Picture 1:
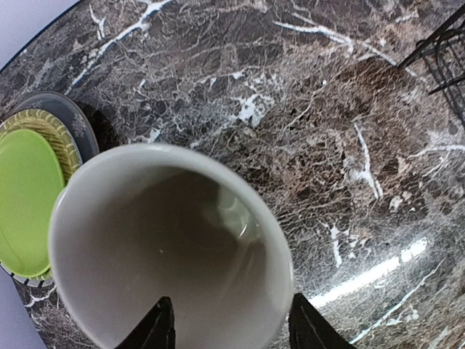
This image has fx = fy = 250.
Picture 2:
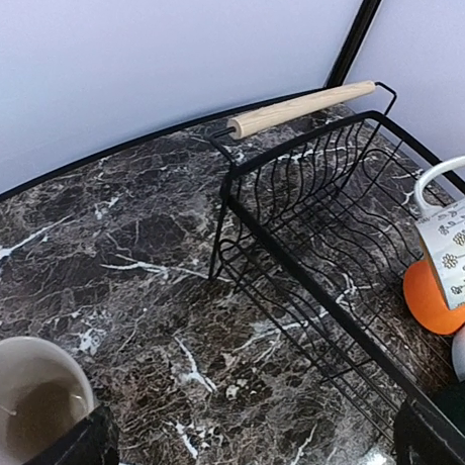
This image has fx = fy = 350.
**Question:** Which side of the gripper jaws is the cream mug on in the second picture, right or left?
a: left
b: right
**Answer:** b

